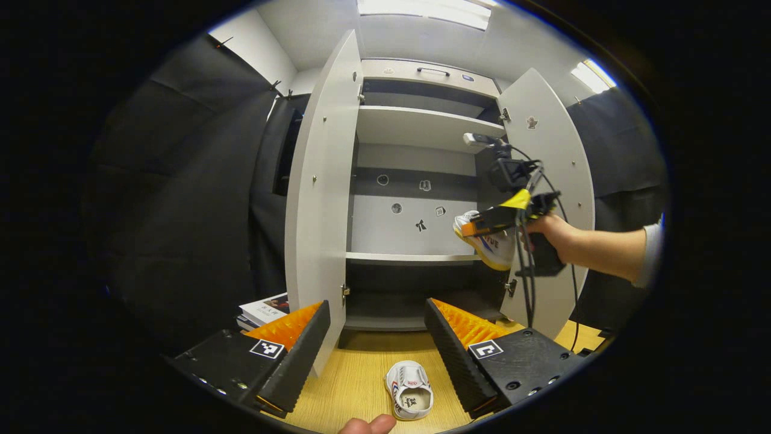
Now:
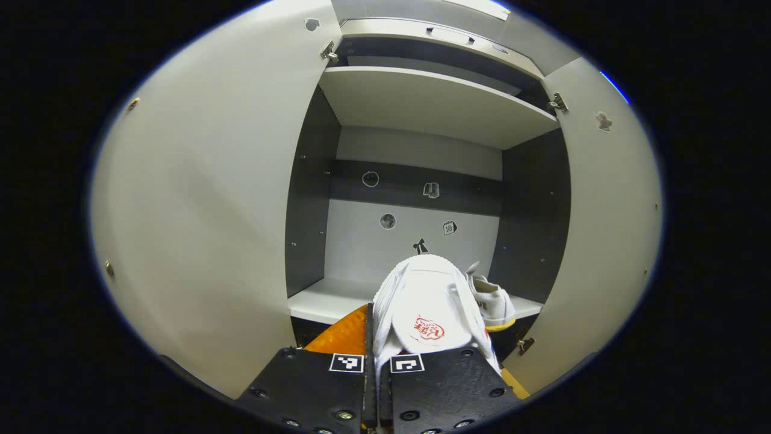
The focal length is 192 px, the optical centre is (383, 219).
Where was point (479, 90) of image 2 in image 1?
[450, 117]
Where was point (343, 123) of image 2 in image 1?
[361, 141]
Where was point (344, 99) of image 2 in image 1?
[363, 126]
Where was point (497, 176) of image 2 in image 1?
[472, 173]
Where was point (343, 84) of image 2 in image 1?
[364, 117]
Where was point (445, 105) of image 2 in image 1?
[430, 128]
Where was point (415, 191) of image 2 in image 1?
[414, 187]
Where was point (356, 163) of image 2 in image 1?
[372, 169]
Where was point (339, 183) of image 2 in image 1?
[361, 184]
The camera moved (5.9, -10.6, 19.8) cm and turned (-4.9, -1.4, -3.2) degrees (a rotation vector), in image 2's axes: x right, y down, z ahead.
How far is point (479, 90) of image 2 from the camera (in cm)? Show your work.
Match in image 1: (450, 117)
Lens distortion: too large to triangulate
Depth by eye ≈ 23.1 cm
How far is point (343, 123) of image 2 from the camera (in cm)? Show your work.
Match in image 1: (361, 141)
Lens distortion: too large to triangulate
Depth by eye ≈ 44.6 cm
